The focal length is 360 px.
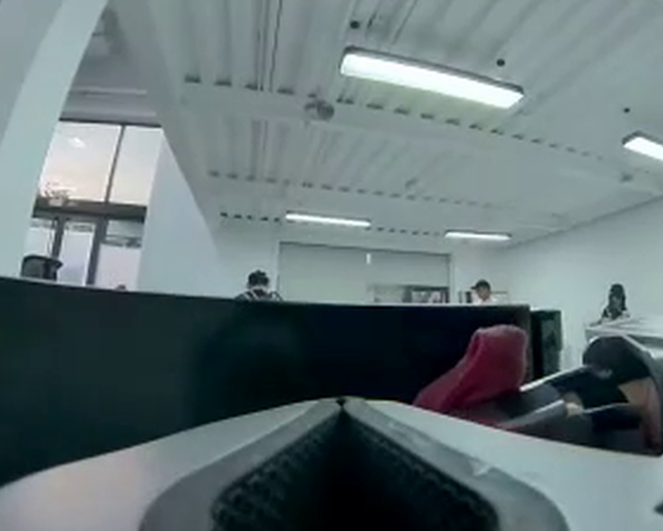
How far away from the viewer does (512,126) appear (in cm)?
296.9

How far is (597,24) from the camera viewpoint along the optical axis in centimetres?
165.0

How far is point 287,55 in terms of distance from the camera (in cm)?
224.0

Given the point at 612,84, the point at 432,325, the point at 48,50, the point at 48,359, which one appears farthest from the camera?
the point at 612,84

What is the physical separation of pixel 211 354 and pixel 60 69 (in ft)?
3.992

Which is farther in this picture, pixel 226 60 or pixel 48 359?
pixel 226 60

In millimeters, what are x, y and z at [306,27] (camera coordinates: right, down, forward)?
(-163, -1510, 1972)

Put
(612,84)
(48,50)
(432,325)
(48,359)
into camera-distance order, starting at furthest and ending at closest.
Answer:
(612,84) > (48,50) > (432,325) > (48,359)

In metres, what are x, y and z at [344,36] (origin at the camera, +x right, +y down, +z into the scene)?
(0.083, -1.477, 2.030)

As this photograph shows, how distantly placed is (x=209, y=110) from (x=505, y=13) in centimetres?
226.1

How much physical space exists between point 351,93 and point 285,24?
0.857 metres

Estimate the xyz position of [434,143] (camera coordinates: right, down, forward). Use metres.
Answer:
(0.928, -1.086, 3.005)

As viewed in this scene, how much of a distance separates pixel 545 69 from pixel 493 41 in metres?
0.540

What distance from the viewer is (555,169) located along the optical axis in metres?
3.298

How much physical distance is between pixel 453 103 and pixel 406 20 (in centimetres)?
101.4

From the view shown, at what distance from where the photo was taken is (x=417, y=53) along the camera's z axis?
2.143 meters

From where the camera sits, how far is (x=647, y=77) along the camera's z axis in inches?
78.62

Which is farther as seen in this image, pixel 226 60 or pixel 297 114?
pixel 297 114

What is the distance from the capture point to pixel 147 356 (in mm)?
160

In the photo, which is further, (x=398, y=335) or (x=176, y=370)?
(x=398, y=335)

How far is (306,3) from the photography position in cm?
178.0

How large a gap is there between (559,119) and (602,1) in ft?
4.531

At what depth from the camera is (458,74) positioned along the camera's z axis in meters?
1.889
